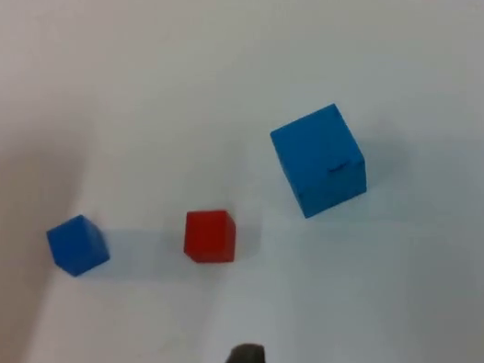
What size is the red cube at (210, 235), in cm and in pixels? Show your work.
Actual size ≈ 3.6 cm
Edges: (210, 210), (210, 262)
Size in pixels = 262 − 210 = 52 px
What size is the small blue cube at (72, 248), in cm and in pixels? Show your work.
Actual size ≈ 4.1 cm
Edges: (53, 258), (102, 233)
Size in pixels = √((102 − 53)² + (258 − 233)²) = 55 px
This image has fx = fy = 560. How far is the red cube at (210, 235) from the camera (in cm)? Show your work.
Distance = focal length × actual size / size in pixels = 560 × 3.6 / 52 = 38.8 cm
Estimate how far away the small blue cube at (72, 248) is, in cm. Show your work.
Distance = focal length × actual size / size in pixels = 560 × 4.1 / 55 = 41.7 cm
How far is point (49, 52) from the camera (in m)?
0.51
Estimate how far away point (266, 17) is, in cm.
49.2
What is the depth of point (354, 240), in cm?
39.7
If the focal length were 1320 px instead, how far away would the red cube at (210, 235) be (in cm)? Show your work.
Distance = focal length × actual size / size in pixels = 1320 × 3.6 / 52 = 91.4 cm
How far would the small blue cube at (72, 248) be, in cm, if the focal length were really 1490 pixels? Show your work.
Distance = focal length × actual size / size in pixels = 1490 × 4.1 / 55 = 111.1 cm
